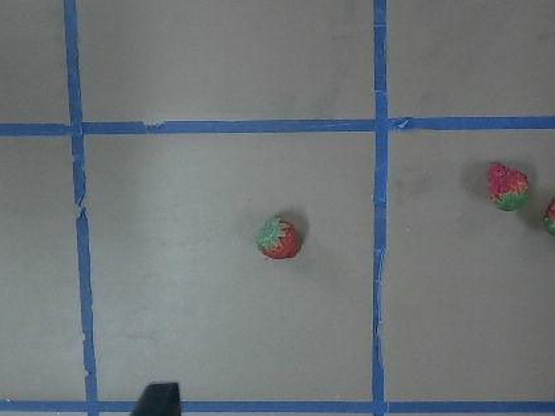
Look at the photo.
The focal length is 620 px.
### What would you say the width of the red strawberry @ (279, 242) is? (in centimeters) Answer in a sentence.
The physical width of the red strawberry @ (279, 242) comes out to 3.3 cm.

